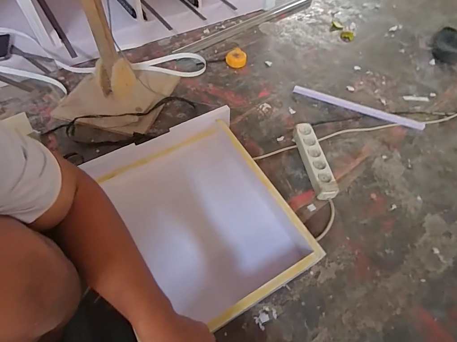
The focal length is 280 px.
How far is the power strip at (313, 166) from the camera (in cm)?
82.6
